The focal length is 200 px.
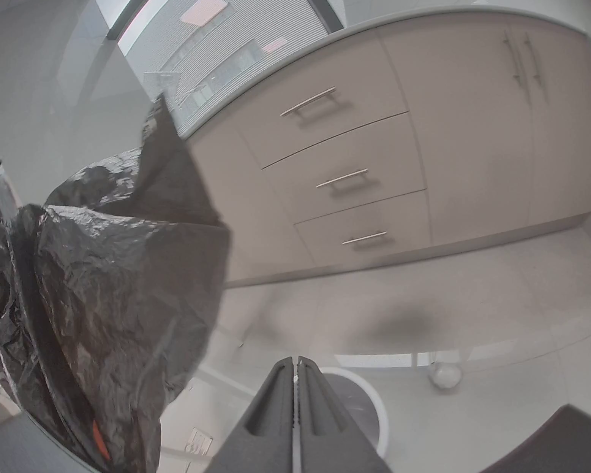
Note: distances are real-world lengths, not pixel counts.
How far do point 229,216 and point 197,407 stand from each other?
815 millimetres

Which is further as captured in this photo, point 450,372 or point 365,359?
point 365,359

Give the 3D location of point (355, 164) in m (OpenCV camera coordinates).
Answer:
(0.167, -0.203, 0.530)

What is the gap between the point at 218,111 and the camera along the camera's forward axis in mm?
521

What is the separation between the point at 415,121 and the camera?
41.6cm

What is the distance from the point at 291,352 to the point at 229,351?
32.8cm

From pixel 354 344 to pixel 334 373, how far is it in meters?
0.309

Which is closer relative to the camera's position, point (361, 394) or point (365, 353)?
point (361, 394)

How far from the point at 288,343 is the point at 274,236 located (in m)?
0.425

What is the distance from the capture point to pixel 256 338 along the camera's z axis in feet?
2.575

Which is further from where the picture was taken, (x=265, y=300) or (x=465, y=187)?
(x=265, y=300)

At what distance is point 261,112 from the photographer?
0.502 meters

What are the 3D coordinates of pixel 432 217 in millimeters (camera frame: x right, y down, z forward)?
(433, -68, 550)

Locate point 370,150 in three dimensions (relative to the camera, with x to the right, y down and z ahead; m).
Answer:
(0.201, -0.232, 0.495)

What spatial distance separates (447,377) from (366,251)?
476 mm

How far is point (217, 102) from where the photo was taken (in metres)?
0.500

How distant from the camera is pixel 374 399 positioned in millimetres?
245

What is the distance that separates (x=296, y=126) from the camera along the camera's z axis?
0.506 meters

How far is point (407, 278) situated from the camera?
2.252 feet

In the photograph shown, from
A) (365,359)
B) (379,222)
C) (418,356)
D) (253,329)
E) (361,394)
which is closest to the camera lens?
(361,394)

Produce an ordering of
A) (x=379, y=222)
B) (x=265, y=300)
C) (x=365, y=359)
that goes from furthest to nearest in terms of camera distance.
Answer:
(x=265, y=300)
(x=379, y=222)
(x=365, y=359)

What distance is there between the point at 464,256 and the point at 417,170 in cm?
43.0

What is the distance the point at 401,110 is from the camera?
1.349 feet
